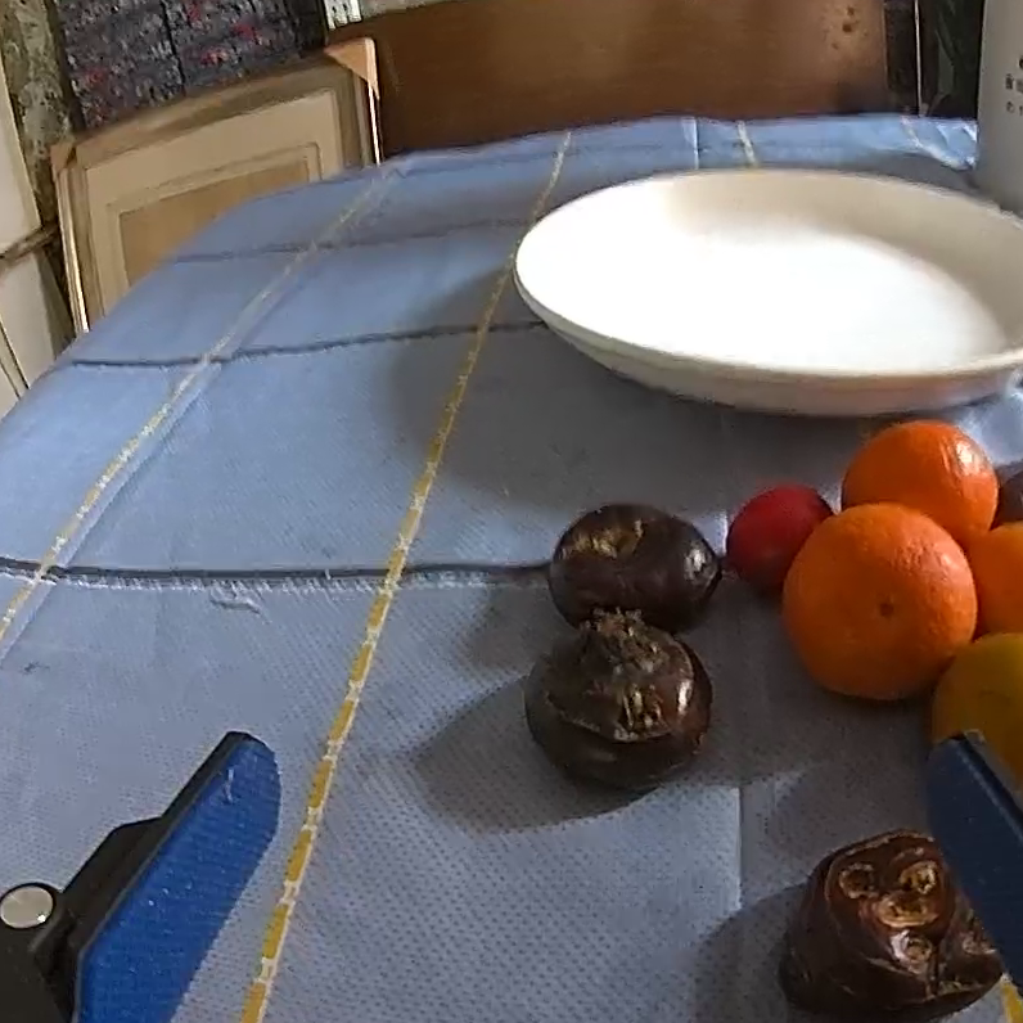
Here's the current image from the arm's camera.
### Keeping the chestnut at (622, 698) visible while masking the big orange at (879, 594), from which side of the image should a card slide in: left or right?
Right.

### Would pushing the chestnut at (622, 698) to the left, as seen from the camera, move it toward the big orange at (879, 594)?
No.

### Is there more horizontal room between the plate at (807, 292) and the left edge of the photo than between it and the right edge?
Yes.

